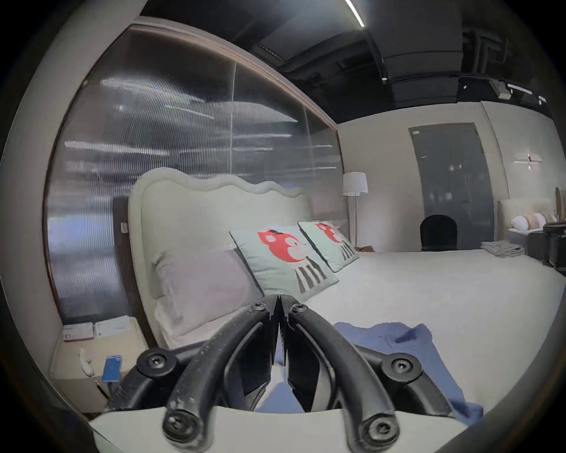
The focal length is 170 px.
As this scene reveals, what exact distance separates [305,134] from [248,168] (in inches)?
47.00

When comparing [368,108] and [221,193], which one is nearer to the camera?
[221,193]

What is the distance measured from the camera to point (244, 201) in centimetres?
106.2

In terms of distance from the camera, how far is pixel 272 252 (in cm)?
66.3

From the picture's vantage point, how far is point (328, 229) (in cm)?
113.9

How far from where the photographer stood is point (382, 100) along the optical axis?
222.3 cm

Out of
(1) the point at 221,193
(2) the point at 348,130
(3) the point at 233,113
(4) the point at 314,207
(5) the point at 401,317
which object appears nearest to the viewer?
(5) the point at 401,317

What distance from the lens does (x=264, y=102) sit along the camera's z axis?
4.550 ft

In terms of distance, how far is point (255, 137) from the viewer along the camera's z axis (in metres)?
1.252

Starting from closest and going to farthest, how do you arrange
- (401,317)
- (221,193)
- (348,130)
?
(401,317) → (221,193) → (348,130)

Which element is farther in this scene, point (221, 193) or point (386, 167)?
point (386, 167)

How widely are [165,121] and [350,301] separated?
50.89 inches

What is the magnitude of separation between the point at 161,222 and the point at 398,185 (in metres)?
3.064

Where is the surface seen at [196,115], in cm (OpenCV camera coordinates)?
(-56.9, -71.9, 84.1)

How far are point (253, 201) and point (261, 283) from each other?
675mm

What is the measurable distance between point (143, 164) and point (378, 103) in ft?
11.925

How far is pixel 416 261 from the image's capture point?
866 millimetres

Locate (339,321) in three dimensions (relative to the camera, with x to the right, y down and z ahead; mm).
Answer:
(171, 295, 445)

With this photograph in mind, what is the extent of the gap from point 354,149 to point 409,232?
177.6 cm

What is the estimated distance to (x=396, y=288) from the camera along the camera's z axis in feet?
1.897

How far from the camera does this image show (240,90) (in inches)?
45.03

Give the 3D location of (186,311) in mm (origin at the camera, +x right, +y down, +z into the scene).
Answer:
(-308, 271, 429)

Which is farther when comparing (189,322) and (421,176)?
(421,176)
